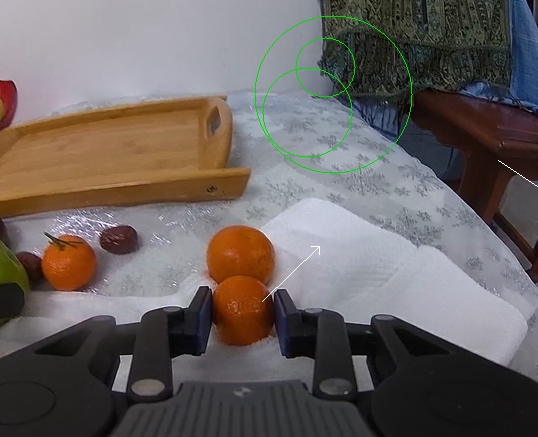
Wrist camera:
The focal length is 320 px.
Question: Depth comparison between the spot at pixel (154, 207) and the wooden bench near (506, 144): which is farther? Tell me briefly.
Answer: the wooden bench near (506, 144)

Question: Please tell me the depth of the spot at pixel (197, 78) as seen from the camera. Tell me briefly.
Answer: 69.5 cm from the camera.

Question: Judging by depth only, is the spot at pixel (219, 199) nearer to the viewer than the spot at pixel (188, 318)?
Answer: Nope

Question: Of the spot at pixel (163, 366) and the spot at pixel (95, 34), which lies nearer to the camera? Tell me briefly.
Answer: The spot at pixel (163, 366), I think.

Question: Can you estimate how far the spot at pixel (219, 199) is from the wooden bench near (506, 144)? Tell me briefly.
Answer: Straight line: 44.1 cm.

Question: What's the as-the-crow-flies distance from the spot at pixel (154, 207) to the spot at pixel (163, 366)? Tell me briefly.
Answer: That's roughly 19.9 cm.

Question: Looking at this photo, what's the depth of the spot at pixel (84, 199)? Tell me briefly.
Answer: Maybe 23.2 cm.

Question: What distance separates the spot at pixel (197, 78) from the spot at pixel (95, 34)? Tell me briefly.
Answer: Best guess: 27.5 cm.

